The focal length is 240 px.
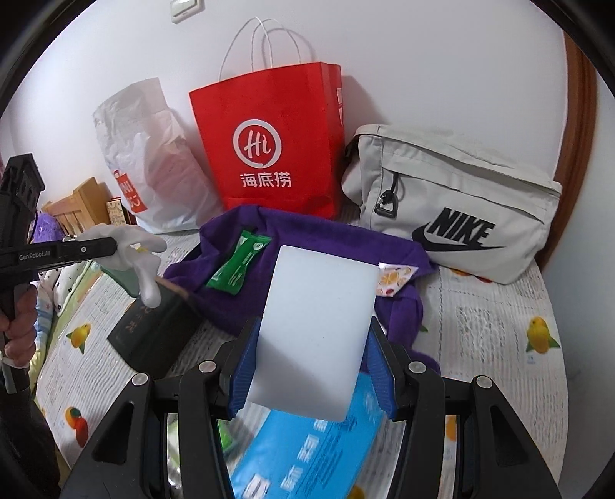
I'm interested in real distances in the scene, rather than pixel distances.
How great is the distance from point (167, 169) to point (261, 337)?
0.398 meters

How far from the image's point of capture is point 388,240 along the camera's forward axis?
1.077 ft

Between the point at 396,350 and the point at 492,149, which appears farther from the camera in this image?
the point at 492,149

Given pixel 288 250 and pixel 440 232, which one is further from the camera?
pixel 440 232

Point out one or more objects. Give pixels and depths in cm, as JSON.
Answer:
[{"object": "dark box", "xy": [154, 334], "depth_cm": 21.5}, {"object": "Miniso bag", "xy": [154, 165], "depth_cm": 32.3}, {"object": "glove", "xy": [135, 253], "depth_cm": 17.8}, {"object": "purple towel", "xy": [308, 238], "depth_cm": 38.4}, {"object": "red paper bag", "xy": [277, 146], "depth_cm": 32.4}, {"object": "green packet", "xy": [238, 265], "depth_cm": 34.7}]

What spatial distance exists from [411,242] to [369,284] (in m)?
0.238

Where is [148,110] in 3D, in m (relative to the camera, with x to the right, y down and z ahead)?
(-0.278, -0.255, 0.266)

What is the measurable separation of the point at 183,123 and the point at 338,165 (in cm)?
39.7

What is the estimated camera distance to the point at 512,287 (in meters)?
0.279

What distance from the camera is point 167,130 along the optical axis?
1.060ft

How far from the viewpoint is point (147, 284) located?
16.2 centimetres

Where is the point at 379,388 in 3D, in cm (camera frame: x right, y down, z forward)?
(2.6, 4.9, 8.0)

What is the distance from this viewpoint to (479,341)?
231mm

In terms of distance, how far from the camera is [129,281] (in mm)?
196

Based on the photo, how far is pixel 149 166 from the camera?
31.6cm

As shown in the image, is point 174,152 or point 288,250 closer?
point 288,250

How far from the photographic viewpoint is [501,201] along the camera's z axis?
0.235 meters

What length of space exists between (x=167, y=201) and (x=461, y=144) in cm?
49.5
